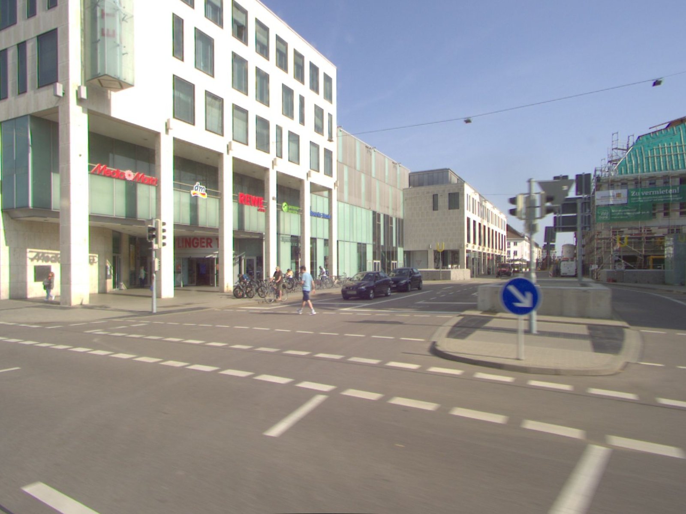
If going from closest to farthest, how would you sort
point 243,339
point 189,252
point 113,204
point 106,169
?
point 243,339
point 106,169
point 113,204
point 189,252

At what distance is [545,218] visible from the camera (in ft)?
33.7

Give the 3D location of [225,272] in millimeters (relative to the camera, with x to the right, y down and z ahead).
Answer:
(-8018, 1024, 28315)

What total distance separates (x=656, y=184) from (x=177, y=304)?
60005mm

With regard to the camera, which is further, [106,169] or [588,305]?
[106,169]

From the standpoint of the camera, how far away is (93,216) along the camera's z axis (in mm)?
23778

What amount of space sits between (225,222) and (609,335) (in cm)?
2340

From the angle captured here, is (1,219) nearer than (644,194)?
Yes

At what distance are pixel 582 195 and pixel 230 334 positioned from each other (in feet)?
53.9

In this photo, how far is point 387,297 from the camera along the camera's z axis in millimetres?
23988

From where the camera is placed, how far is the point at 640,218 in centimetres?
5496

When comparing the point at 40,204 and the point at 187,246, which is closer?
the point at 40,204

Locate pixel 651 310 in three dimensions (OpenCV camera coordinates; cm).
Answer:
(1206, 203, 1708)

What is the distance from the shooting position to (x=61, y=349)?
27.4ft

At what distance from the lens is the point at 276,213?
3356 cm

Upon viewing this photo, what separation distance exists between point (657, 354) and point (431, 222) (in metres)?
60.7

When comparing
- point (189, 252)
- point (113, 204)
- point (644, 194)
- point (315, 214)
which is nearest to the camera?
point (113, 204)

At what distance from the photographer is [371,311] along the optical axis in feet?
52.5

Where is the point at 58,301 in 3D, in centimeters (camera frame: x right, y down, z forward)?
(-1465, 219, 2097)

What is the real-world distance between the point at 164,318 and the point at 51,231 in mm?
14608

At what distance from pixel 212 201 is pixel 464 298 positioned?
2004 centimetres

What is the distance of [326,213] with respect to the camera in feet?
156

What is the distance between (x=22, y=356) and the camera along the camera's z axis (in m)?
7.53
